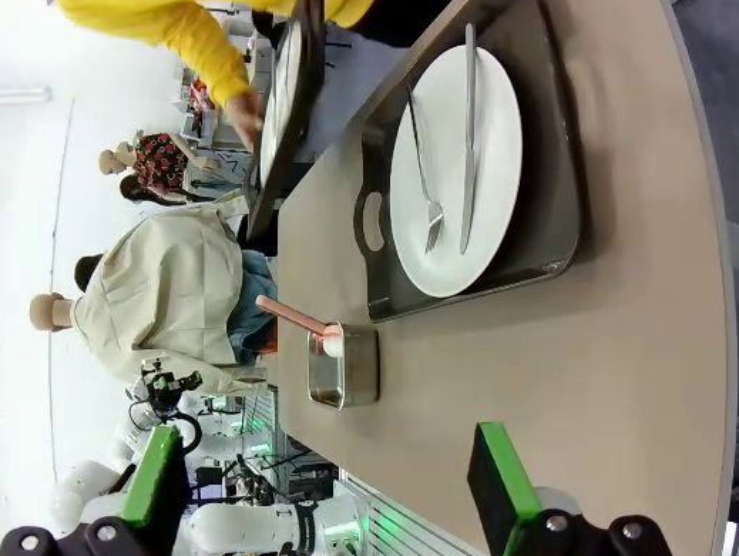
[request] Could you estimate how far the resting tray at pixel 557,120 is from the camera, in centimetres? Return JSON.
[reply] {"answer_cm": 37.5}
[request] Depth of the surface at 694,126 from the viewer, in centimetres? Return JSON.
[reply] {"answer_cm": 27.1}
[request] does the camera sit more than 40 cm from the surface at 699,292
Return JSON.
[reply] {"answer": false}
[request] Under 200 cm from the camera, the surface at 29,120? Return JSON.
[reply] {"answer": false}
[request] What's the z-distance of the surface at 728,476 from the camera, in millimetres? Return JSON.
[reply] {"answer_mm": 237}
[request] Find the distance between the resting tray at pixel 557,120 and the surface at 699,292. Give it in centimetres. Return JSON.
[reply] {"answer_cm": 17.6}
